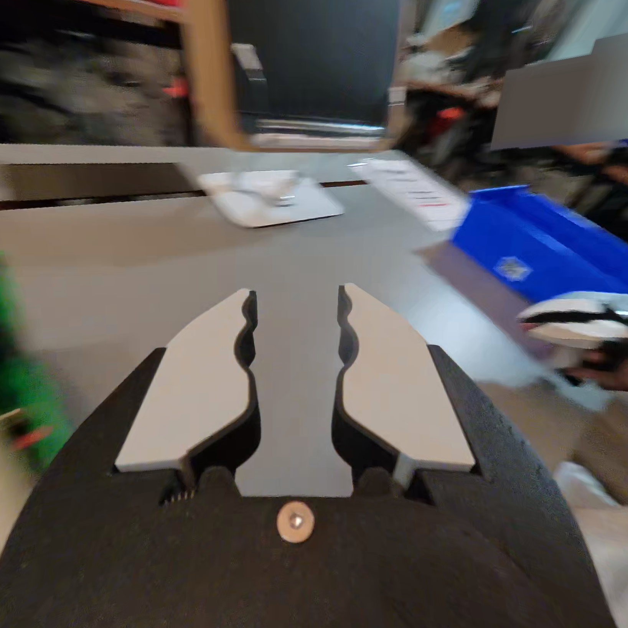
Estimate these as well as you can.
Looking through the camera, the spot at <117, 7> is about 112 cm away.
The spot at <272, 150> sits 40 cm from the camera.
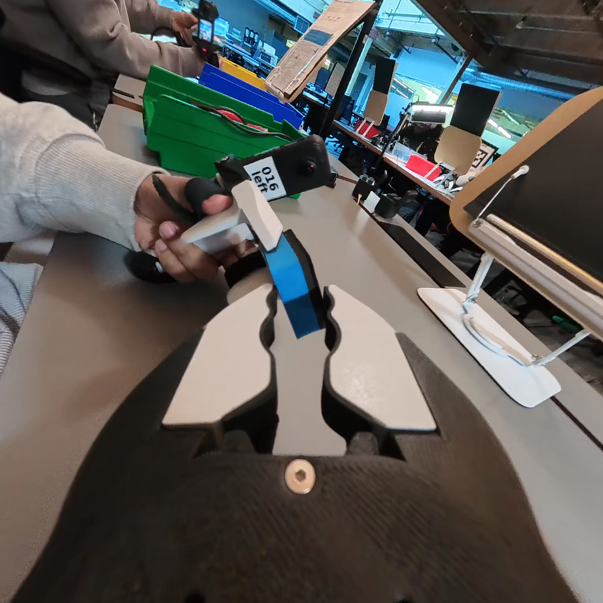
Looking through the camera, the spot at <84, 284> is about 21 cm away.
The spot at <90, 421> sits 15 cm from the camera.
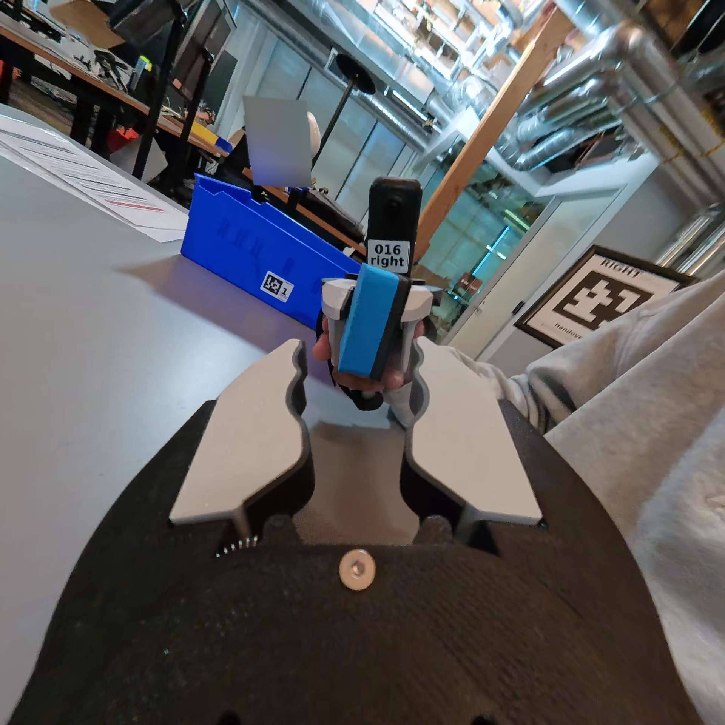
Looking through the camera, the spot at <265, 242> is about 40 cm away.
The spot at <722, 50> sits 174 cm from the camera.
